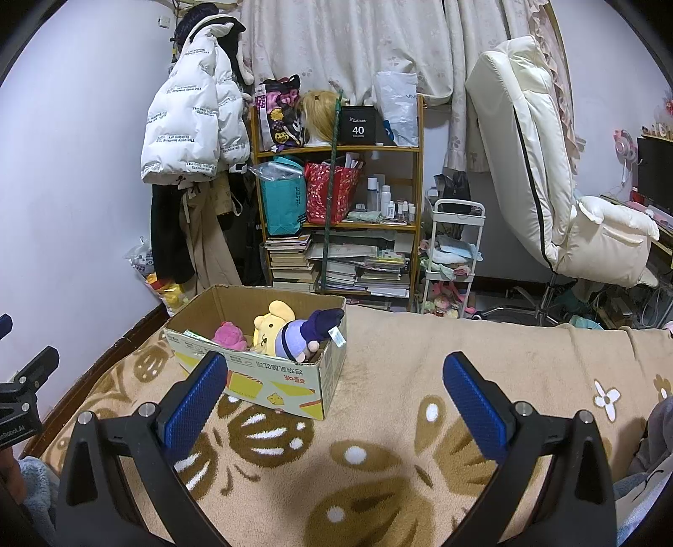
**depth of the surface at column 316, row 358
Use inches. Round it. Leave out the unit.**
11

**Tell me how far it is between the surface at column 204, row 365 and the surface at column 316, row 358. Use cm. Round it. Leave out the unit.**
20

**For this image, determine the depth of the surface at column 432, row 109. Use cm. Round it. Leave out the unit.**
96

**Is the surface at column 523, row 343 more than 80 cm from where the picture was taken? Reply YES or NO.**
NO

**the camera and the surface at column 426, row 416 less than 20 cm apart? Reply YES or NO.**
NO

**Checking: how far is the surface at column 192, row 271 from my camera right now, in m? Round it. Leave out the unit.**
1.06

